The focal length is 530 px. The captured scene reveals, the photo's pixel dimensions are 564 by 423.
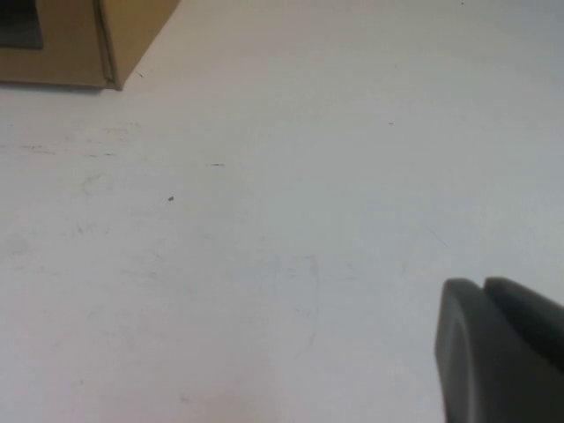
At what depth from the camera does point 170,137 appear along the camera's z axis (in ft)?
1.303

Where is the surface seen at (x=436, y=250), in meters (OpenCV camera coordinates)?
(0.093, 0.019, 0.307)

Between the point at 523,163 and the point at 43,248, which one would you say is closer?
the point at 43,248

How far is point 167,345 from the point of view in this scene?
0.256 meters

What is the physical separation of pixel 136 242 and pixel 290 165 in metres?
0.121

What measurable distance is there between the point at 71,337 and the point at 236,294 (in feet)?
0.271

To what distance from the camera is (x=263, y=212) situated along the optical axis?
0.332 m

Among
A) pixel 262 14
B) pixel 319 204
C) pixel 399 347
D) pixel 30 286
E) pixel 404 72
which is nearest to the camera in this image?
pixel 399 347

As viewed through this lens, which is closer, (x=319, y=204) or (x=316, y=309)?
(x=316, y=309)

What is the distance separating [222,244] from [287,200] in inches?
2.22

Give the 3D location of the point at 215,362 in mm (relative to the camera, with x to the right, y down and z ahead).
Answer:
(-28, 68, 250)

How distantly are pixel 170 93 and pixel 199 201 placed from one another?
0.147m

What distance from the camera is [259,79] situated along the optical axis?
46.8 centimetres

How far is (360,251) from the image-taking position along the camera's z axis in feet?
1.005

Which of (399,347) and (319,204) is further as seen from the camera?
(319,204)

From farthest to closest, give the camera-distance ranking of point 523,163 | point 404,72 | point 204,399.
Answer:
1. point 404,72
2. point 523,163
3. point 204,399

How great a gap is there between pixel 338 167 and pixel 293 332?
14.4cm

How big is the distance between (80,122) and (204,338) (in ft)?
0.762

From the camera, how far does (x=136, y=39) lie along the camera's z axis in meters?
0.472

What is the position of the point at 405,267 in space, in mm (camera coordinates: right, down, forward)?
(73, 28, 297)

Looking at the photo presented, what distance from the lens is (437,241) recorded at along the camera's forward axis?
31.3 cm

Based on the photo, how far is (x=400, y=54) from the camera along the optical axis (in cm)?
50.9

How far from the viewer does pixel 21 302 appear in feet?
0.908
